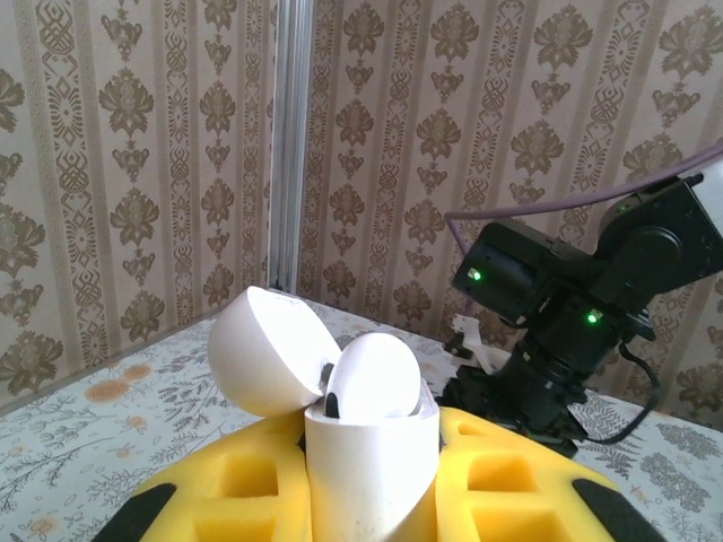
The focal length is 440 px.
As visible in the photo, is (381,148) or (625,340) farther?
(381,148)

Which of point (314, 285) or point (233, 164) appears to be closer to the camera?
point (233, 164)

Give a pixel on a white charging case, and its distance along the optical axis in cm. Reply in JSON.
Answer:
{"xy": [371, 457], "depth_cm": 6.0}

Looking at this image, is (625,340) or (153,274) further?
(153,274)

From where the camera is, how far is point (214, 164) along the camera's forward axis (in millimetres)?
640

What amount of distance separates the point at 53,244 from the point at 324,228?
41.5 cm

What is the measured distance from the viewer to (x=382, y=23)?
2.114 ft

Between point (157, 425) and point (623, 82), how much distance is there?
2.153 ft

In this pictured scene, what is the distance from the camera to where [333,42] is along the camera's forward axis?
685mm

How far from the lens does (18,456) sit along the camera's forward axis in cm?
38.1

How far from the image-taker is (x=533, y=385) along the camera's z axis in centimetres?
33.1

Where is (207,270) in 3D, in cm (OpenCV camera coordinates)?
(-24.5, -0.2, 68.1)

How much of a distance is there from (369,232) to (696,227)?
523 millimetres

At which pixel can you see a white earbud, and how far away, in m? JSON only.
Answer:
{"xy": [379, 373], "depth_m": 0.069}

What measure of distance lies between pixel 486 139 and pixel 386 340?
60.7 centimetres

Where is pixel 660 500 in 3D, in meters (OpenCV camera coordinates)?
(0.280, 0.217, 0.413)

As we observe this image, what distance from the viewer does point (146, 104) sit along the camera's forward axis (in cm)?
52.0

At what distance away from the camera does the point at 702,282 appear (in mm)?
548

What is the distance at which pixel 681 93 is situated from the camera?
51.1 centimetres
